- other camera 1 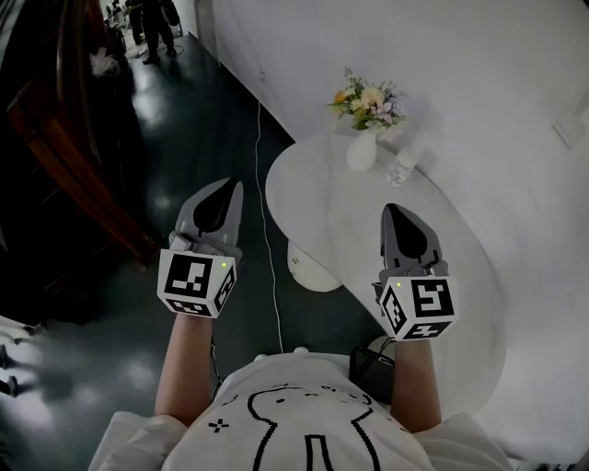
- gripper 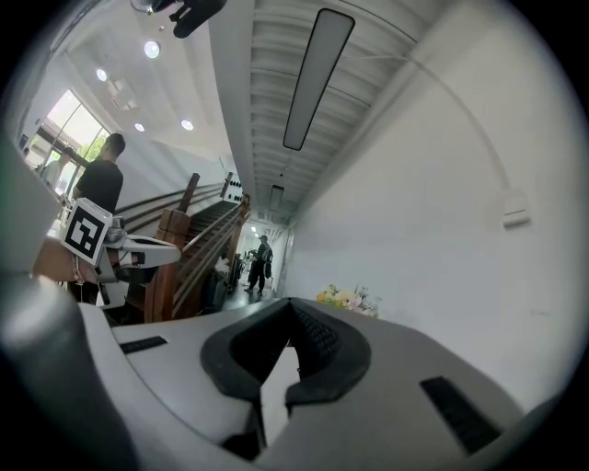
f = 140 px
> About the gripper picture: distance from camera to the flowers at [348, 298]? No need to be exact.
The scene depth at the flowers at [348, 298] is 0.39 m.
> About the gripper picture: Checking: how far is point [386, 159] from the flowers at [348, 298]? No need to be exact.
Taking depth into account, point [386, 159] and the flowers at [348, 298] are 0.85 m apart.
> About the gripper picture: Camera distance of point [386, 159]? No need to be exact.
From where the picture was taken, point [386, 159] is about 0.72 m away.
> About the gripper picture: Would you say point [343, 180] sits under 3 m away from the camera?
yes
